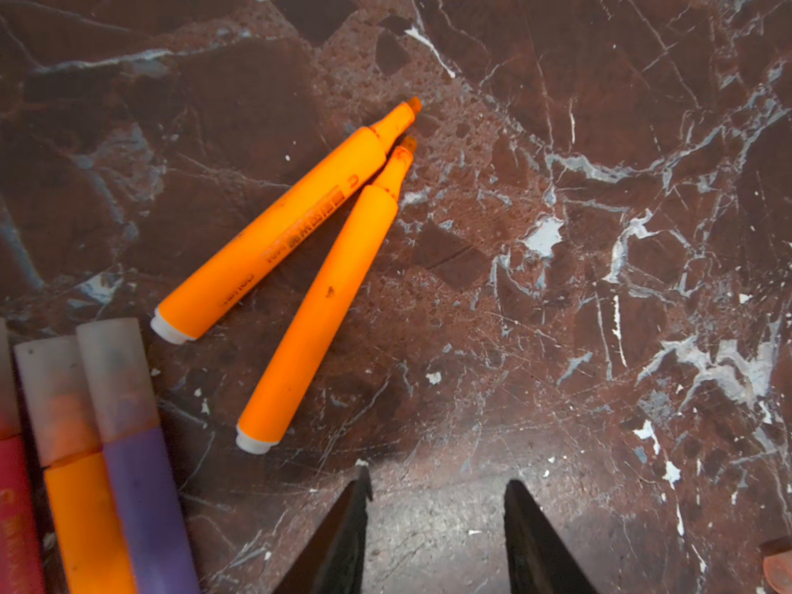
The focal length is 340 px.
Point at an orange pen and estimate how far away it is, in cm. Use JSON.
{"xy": [194, 307], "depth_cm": 11.4}
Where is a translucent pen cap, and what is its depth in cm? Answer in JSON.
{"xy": [113, 351], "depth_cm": 11.0}
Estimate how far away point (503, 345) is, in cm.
15.1
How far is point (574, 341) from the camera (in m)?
0.159
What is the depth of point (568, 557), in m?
0.071
